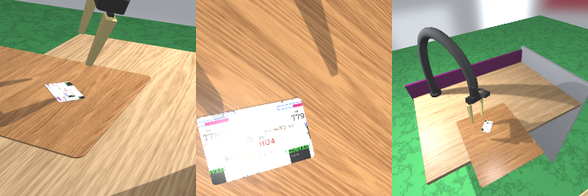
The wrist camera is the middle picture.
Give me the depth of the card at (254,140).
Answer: roughly 22.3cm
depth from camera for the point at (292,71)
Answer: roughly 24.2cm
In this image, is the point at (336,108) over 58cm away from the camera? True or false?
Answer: false
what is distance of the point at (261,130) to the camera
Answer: roughly 22.6cm
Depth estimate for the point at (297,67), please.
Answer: roughly 24.4cm
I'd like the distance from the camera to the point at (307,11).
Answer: roughly 25.6cm
